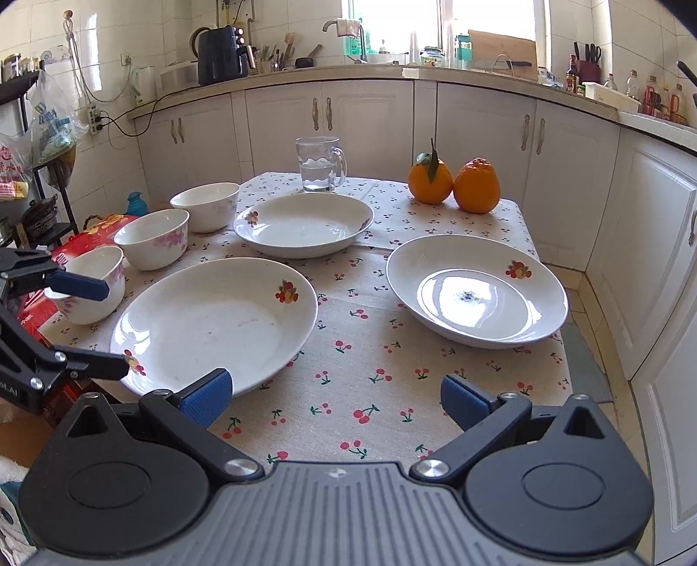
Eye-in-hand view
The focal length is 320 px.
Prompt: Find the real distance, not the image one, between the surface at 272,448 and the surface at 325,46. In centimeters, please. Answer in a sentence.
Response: My estimate is 189.6 centimeters.

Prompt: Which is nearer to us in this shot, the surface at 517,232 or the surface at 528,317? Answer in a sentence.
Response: The surface at 528,317 is in front.

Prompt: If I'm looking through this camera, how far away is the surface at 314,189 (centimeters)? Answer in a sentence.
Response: The depth is 58.0 centimeters.

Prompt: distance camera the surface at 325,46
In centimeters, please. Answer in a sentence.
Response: I'd estimate 138.0 centimeters.

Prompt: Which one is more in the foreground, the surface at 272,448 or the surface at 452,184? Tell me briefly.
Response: The surface at 272,448, I think.

